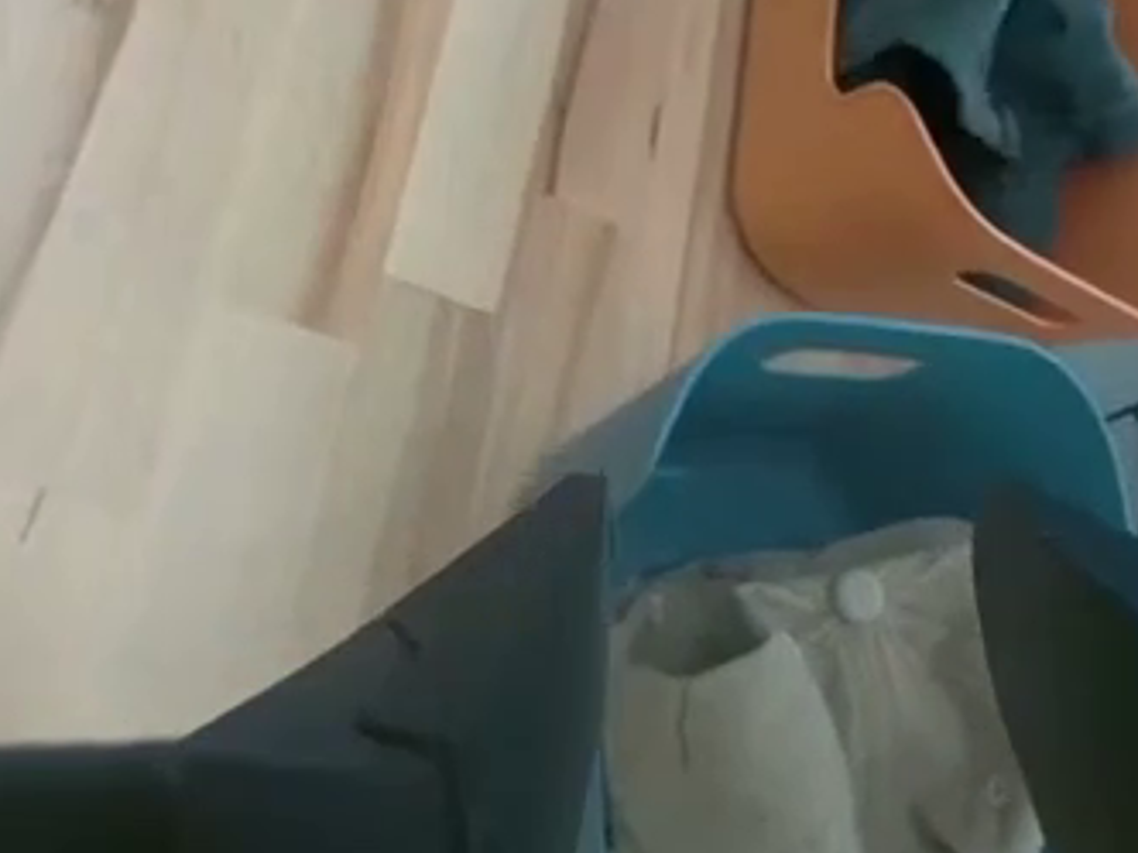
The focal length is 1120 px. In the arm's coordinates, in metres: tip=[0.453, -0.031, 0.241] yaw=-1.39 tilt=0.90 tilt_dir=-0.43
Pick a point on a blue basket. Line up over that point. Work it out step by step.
Blue basket: pixel (766, 457)
Where the gripper would land: (199, 648)
Offset right in the image ≈ 0.190 m
Offset up in the image ≈ 0.077 m
Image right, in the arm's axes = (cos(yaw), sin(yaw)) = (cos(-1.39), sin(-1.39)) = (0.180, -0.984)
Image up, in the arm's axes = (-sin(yaw), cos(yaw)) = (0.984, 0.180)
Move = offset right * image right + offset up * image up = 0.190 * (0.180, -0.984) + 0.077 * (0.984, 0.180) = (0.110, -0.173) m
New position = tip + move = (0.453, -0.031) + (0.110, -0.173) = (0.563, -0.204) m
Distance to move = sqrt(0.110^2 + (-0.173)^2) = 0.205 m
Lined up before the move (within 0.02 m)? 0.205 >= 0.02, so no
